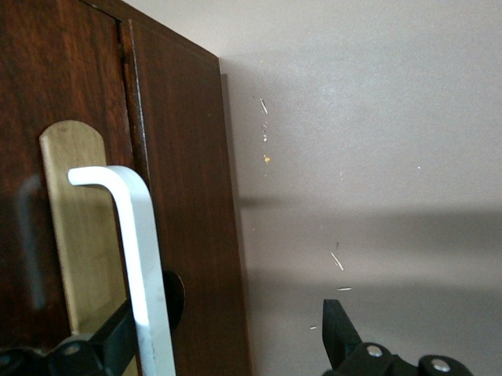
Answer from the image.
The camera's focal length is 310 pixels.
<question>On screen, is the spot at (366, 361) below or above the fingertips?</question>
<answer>Below.</answer>
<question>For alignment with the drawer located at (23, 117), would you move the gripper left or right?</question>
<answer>Left.</answer>
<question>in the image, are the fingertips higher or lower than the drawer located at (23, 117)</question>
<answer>Lower.</answer>
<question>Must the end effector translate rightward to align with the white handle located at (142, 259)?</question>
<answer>Nope.</answer>
